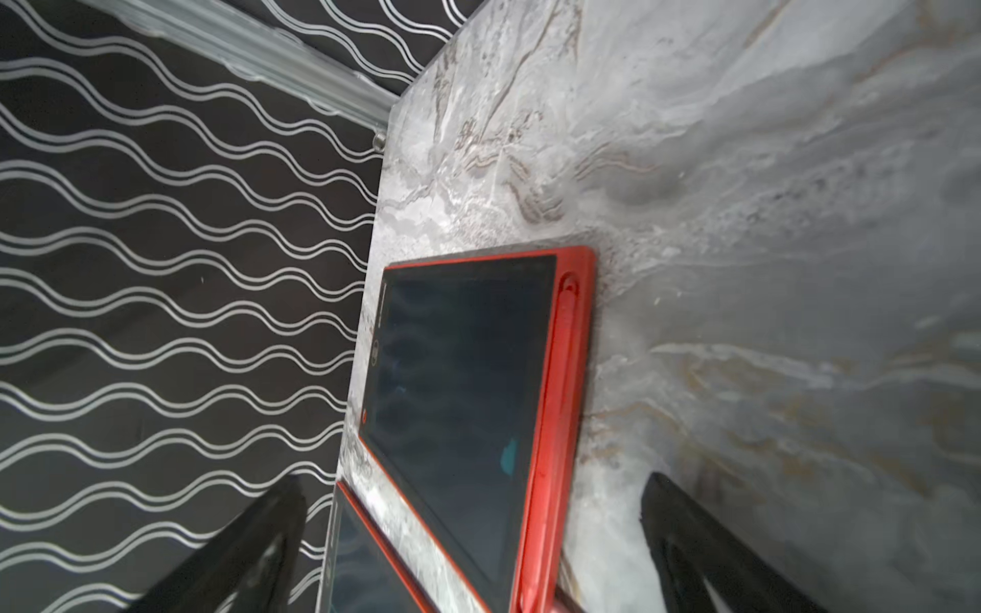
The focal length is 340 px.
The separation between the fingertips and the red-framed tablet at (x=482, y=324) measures 92 millimetres.
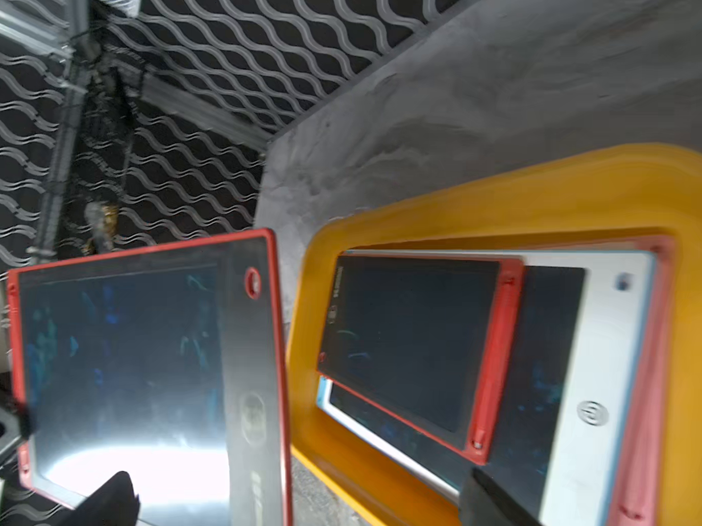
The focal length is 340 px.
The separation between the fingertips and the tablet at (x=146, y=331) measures 126 millimetres.
